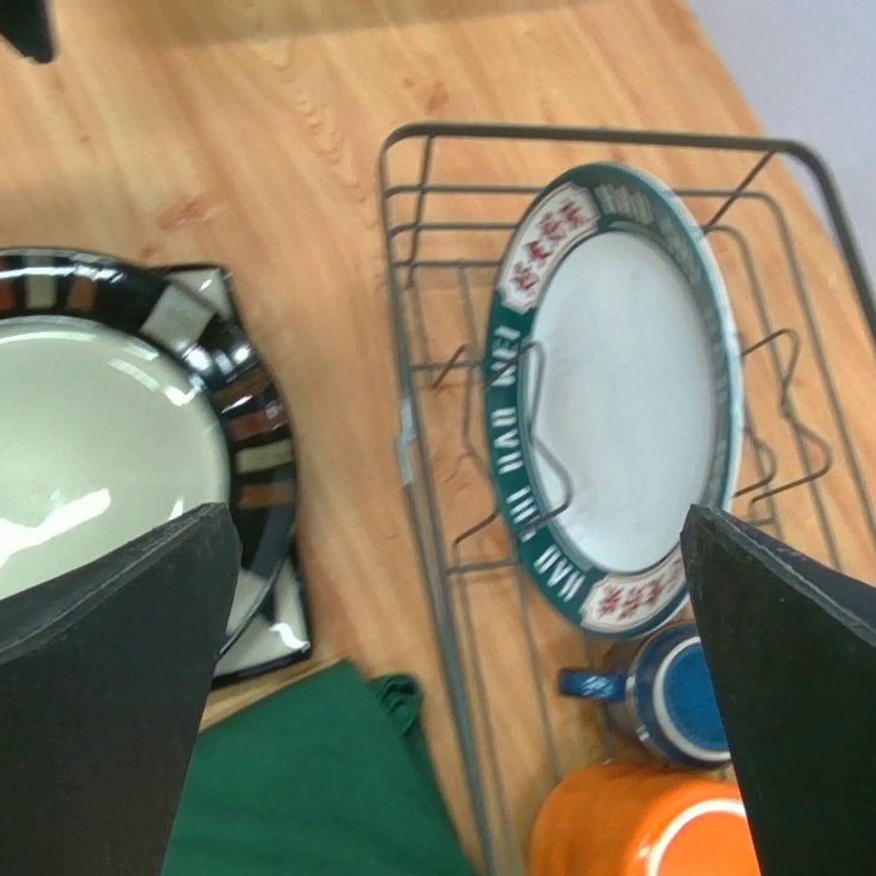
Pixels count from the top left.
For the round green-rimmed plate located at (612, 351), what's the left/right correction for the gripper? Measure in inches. right by 2.6 in
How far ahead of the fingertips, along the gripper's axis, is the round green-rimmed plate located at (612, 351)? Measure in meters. 0.175 m
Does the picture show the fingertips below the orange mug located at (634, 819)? no
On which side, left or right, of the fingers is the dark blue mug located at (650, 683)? right
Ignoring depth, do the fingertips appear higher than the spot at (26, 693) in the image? yes
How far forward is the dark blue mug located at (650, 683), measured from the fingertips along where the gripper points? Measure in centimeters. 4.9 cm
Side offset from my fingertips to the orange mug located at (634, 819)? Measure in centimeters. right by 6.7 cm
